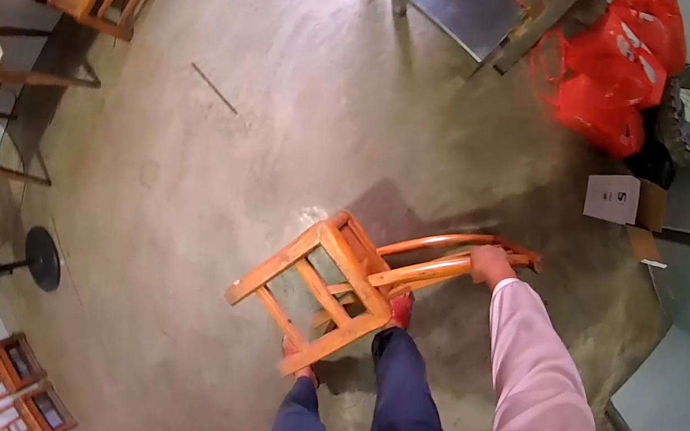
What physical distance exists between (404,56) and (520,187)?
57.0cm

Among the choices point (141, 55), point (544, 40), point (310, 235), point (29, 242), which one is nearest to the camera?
point (310, 235)

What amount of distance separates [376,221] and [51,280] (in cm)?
176.0

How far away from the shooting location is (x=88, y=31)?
1240mm

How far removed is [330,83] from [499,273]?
818 mm

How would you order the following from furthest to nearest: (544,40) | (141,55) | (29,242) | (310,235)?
(29,242) > (141,55) > (544,40) > (310,235)

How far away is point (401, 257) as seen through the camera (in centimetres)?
108.6

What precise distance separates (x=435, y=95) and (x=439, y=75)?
0.072 metres

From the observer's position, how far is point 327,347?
78.0 cm

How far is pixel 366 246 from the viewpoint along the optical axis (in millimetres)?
1036

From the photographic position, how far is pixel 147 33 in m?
1.152

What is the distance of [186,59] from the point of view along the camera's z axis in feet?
3.748

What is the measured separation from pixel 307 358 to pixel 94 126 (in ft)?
4.438

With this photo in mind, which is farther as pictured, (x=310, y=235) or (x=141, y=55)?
(x=141, y=55)

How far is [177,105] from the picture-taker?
1147mm

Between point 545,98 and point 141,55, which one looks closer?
point 545,98

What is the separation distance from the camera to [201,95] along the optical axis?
114.3 cm

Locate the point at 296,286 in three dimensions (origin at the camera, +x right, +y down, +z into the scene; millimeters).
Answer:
(-168, 257, 1217)

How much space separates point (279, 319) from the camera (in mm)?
803

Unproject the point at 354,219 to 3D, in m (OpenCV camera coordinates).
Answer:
(0.031, 0.012, 1.078)

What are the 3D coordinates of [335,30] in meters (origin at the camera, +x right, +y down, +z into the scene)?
(-0.011, -0.634, 1.064)

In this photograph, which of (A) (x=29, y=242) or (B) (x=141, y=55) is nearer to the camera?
(B) (x=141, y=55)

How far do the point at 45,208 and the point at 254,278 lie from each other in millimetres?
1506
